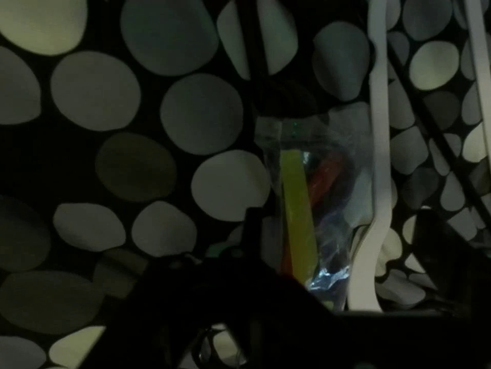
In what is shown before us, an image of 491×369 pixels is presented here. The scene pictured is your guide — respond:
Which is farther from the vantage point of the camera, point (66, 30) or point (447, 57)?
point (447, 57)

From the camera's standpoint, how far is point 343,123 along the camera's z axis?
0.695 feet

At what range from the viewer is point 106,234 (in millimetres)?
227

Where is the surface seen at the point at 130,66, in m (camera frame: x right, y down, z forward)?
(-0.056, -0.058, 0.189)

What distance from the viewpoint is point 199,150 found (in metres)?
0.207

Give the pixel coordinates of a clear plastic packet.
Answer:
[299,215]

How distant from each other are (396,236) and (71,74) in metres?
0.218

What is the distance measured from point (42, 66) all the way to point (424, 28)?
0.202 meters

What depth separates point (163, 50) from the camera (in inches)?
7.37

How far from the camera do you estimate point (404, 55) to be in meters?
0.211

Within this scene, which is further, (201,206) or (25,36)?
(201,206)

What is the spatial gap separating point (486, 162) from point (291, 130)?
0.150 m

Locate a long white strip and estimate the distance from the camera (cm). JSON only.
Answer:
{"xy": [380, 128], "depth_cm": 21.8}

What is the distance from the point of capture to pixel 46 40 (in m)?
0.183

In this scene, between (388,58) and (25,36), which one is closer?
(25,36)

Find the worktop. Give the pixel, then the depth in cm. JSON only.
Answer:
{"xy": [92, 87], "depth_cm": 19.1}

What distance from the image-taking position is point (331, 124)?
0.683 ft

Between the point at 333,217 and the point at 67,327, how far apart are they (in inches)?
7.16

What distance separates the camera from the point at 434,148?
0.233 m

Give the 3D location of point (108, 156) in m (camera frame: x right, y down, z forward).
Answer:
(-0.073, -0.015, 0.207)
